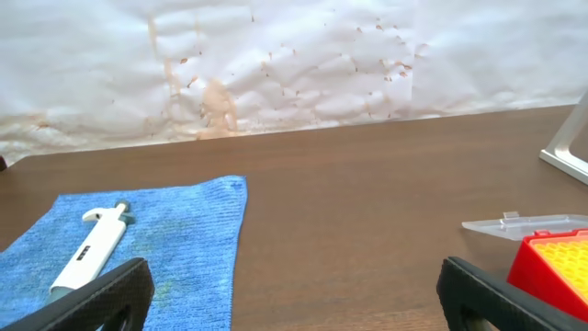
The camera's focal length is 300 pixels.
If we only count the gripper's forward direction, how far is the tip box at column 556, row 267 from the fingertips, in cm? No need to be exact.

Looking down the gripper's axis, the fingertips are behind the tip box at column 556, row 267 by 11 centimeters.

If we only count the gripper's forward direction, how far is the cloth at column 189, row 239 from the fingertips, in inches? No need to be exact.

Measured along the approach axis, the fingertips are short of the cloth at column 189, row 239 by 8 inches.

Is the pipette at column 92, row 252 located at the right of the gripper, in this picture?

No

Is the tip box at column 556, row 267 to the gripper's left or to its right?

For alignment with the tip box at column 556, row 267, the direction of travel is right.

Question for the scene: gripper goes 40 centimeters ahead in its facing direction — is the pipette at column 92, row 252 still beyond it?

No

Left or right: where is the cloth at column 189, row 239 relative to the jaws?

The side of the gripper that the cloth at column 189, row 239 is on is the left.

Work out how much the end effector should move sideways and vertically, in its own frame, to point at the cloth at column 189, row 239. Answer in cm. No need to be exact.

The sideways and vertical offset from the gripper's axis to the cloth at column 189, row 239 is 13 centimeters to the left and 16 centimeters down.

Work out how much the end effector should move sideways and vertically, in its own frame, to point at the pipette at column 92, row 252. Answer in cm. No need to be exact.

Aligning the claw with the pipette at column 92, row 252 in the end effector's frame takes 22 centimeters to the left and 15 centimeters down.

